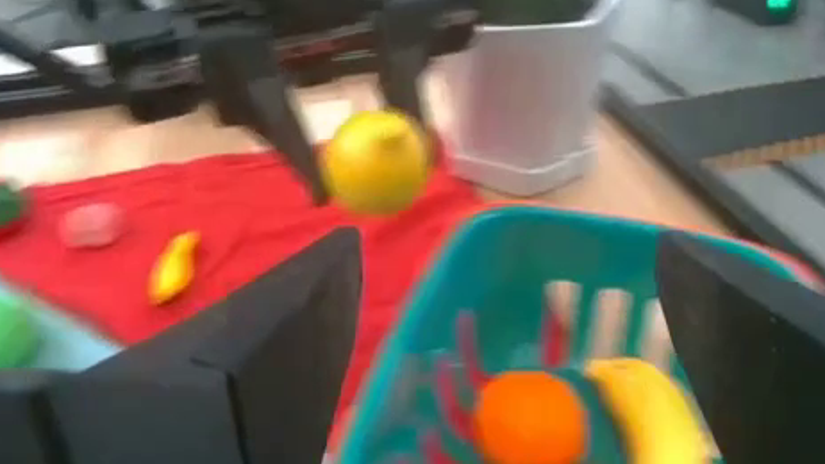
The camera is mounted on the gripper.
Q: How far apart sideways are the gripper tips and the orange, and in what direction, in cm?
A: Right: 2.3 cm
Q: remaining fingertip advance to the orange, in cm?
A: 11.4 cm
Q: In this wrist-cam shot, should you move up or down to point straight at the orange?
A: Down
